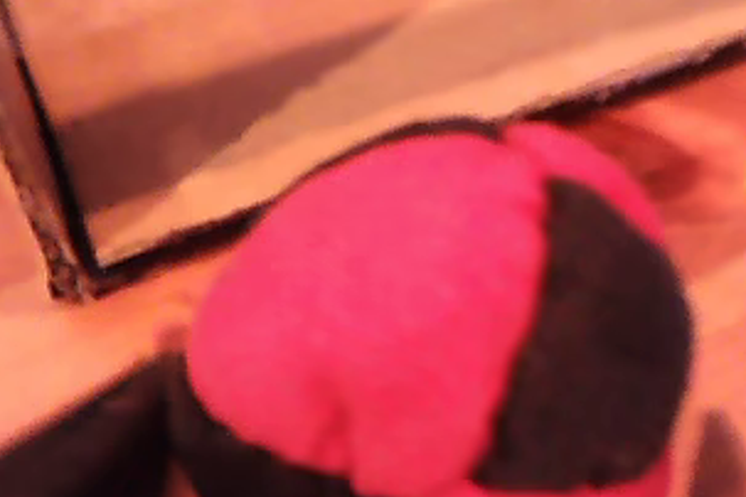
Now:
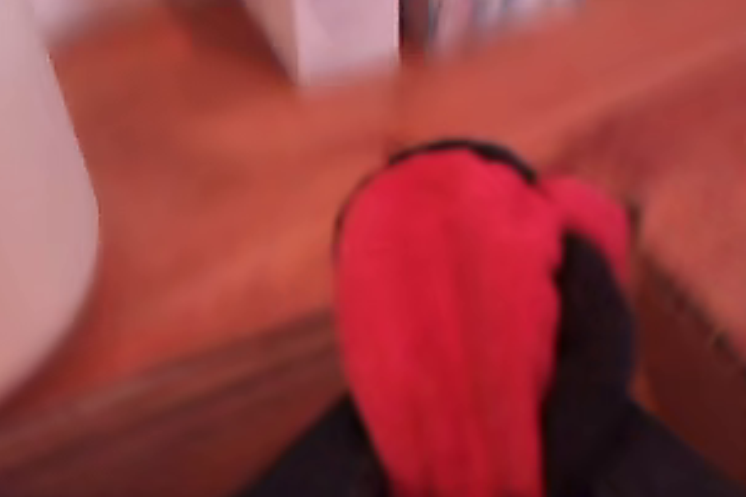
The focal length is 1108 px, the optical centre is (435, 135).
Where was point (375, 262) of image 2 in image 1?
moved
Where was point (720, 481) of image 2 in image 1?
on the gripper
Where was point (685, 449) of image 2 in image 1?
on the gripper
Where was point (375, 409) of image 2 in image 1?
on the gripper
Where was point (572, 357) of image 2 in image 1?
on the gripper
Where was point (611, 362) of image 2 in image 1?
on the gripper
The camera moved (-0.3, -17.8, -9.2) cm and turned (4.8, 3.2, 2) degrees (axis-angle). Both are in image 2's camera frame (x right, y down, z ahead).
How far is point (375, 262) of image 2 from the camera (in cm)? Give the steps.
Same point in image 1: it moved, so can't triangulate
Depth ≈ 9.7 cm
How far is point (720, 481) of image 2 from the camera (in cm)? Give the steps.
Same point in image 1: it moves with the camera, so can't triangulate
Depth ≈ 9.4 cm
